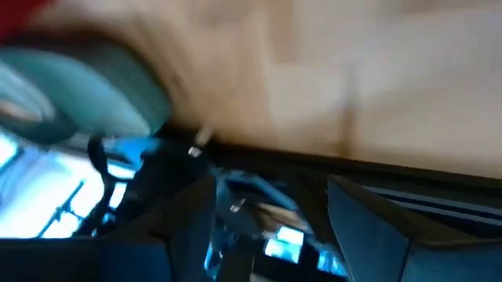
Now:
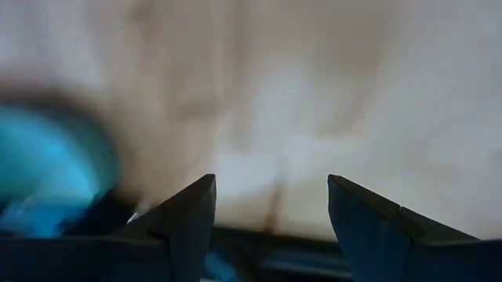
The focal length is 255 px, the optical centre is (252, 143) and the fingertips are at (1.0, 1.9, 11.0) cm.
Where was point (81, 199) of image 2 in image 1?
[139, 134]
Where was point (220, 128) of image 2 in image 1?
[259, 34]
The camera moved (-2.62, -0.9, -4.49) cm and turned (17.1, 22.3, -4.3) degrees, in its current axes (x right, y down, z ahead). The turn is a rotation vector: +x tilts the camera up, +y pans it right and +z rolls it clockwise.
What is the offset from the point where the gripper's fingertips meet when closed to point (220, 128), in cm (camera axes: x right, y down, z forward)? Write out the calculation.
In image 1: (259, 34)
Lens distortion: small
With the camera's turn undone = (259, 34) rotated by (-17.1, -22.3, 4.3) degrees = (164, 110)
Shift in x = 164 − 220 = -56 px
Pixels from centre = 164 − 252 = -88 px
Depth = (focal length × move right − pixels from centre × move ahead) ÷ shift = (255 × (-2.62) − (-88) × (-4.49)) ÷ (-56) = (-668.1 − 395.12) ÷ (-56) = -1063.22 ÷ (-56) = 19.0 cm
Right of the camera = (x − centre x) × depth ÷ focal length = (220 − 252) × 19.0 ÷ 255 = -2.4 cm
Down from the camera = (y − centre y) × depth ÷ focal length = (128 − 143) × 19.0 ÷ 255 = -1.1 cm
Offset = (right, down, depth) − fingertips = (-2.4, -1.1, 19.0) − (1.0, 1.9, 11.0) = (-3.4, -3.0, 8.0) cm
Would closing now pinch that exact spot? no
